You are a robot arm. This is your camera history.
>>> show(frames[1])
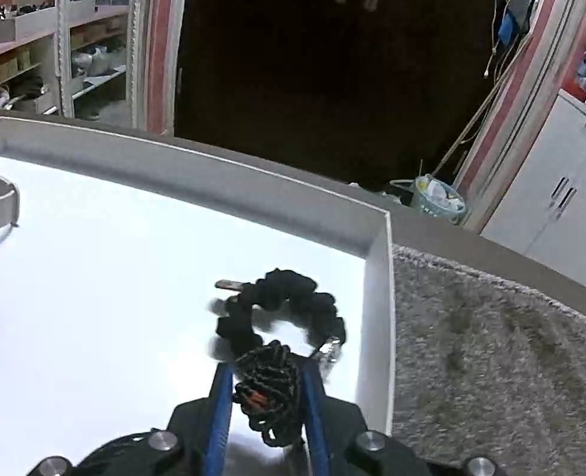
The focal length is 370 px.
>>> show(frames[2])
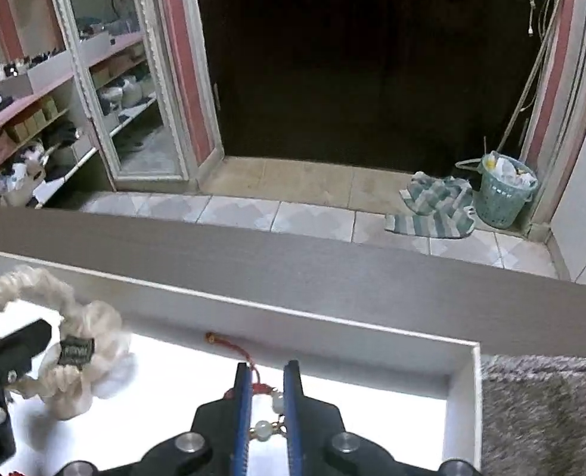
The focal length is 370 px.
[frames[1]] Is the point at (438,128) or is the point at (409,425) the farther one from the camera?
point at (438,128)
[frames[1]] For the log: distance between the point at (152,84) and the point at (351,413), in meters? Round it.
1.7
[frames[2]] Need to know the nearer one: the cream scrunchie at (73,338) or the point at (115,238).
cream scrunchie at (73,338)
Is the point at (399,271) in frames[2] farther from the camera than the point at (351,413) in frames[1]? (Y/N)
Y
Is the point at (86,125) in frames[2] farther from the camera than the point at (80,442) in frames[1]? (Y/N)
Y
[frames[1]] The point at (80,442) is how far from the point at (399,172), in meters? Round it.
1.8
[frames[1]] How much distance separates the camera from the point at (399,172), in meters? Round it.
1.8
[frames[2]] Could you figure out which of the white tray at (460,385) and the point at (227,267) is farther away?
point at (227,267)
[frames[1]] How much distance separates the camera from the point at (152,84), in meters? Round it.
1.4
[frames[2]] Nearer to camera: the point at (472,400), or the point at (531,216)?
point at (472,400)
